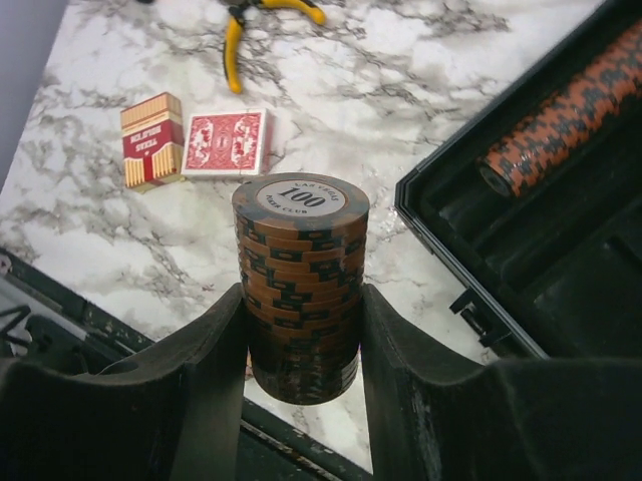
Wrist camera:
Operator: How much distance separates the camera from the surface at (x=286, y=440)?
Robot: Estimated at 0.349 meters.
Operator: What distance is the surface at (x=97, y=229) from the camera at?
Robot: 0.453 meters from the camera.
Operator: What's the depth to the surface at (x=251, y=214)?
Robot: Looks like 0.102 meters.
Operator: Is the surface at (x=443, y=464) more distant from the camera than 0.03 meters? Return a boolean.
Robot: true
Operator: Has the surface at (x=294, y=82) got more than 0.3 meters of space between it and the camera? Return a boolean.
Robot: true
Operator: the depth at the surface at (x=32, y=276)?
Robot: The surface at (x=32, y=276) sits about 0.487 meters away.
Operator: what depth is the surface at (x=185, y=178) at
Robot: Depth: 0.411 meters.
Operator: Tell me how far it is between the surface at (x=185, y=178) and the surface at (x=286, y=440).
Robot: 0.276 meters or so.
